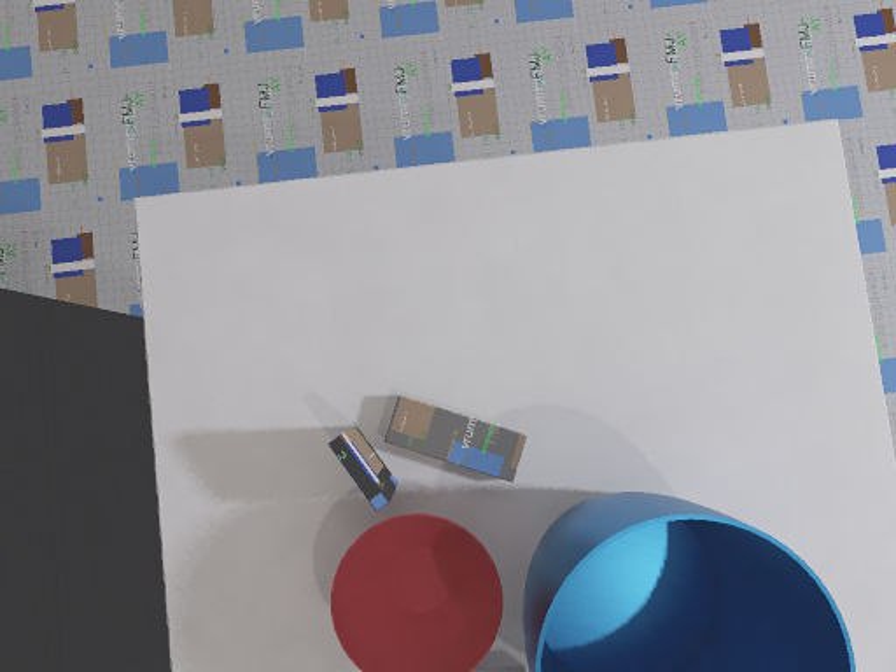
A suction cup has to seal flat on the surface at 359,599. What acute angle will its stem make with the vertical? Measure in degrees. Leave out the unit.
49
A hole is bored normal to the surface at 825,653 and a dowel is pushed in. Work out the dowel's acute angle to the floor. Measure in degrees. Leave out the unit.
1
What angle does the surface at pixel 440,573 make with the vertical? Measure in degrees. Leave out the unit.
89
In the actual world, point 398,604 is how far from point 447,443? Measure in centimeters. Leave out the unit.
12
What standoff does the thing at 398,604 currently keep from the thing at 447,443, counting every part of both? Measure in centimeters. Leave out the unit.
4
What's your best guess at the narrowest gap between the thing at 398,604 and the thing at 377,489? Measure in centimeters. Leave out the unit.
1
